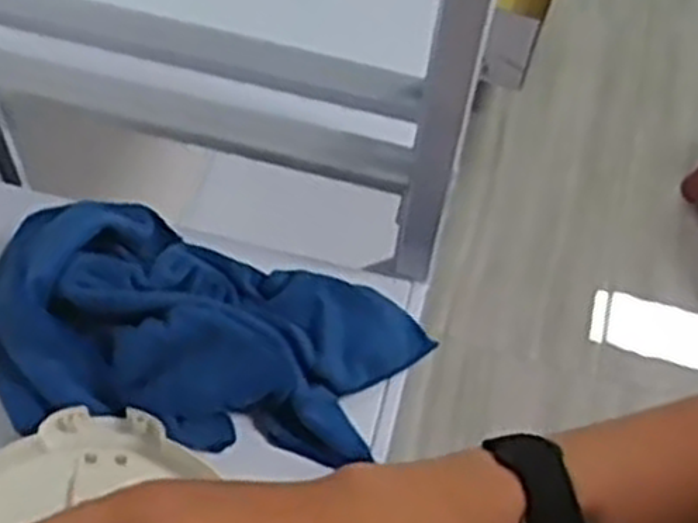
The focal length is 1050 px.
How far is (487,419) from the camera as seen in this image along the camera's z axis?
1.75 meters

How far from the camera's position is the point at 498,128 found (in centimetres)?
206.5

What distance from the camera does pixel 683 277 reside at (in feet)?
6.80

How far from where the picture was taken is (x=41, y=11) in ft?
2.42

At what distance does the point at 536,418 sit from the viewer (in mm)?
1761

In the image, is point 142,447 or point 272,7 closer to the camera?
point 142,447

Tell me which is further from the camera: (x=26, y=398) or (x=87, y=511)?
(x=26, y=398)

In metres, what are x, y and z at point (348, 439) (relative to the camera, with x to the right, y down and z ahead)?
(0.000, 0.114, 0.666)

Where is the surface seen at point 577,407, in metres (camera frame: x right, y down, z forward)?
(0.386, 0.246, 1.756)

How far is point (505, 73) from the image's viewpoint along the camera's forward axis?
6.318ft

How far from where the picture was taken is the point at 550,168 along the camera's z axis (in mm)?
2119

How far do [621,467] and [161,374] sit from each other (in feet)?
1.00

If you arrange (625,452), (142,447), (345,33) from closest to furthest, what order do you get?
(625,452)
(142,447)
(345,33)

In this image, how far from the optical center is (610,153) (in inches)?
86.54

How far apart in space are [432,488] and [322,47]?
37.5 centimetres

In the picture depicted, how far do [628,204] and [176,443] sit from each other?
156.4 centimetres

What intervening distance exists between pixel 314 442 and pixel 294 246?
2.143 feet

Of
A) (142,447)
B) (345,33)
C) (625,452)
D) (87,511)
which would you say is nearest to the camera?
(87,511)

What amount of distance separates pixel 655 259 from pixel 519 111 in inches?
15.64

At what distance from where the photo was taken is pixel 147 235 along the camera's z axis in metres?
0.71

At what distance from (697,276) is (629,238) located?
0.16 m

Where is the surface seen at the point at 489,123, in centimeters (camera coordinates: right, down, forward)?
(27.6, -27.2, 206.4)

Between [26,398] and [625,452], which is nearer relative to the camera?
[625,452]
